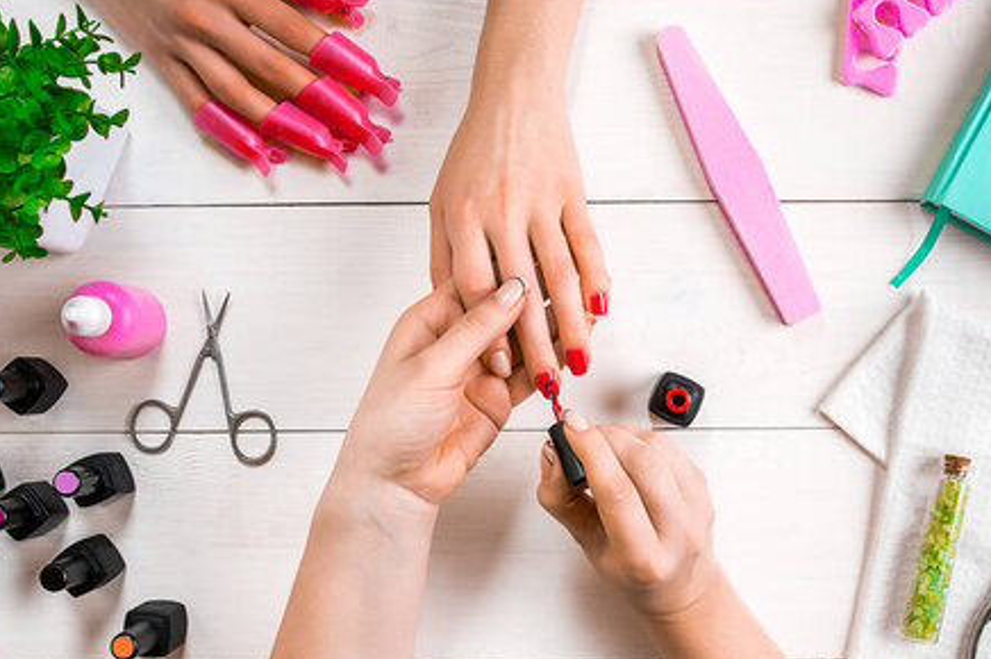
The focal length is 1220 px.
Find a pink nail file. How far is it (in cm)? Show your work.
Location: (737, 180)
Opposite edges: (664, 28), (803, 319)
Span in the image = √((803 − 664)² + (319 − 28)²) = 322 px
Physical span ≈ 17.5 cm
Distance from the camera = focal length × physical span ÷ span in the image = 1220 × 17.5 ÷ 322 = 66.3 cm
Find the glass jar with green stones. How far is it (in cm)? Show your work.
Location: (937, 551)
Opposite edges: (919, 639), (958, 455)
Span in the image = √((958 − 919)² + (639 − 455)²) = 188 px
Physical span ≈ 10.1 cm
Distance from the camera = focal length × physical span ÷ span in the image = 1220 × 10.1 ÷ 188 = 65.5 cm
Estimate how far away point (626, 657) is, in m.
0.668
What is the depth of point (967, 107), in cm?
67.2
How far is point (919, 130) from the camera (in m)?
0.671
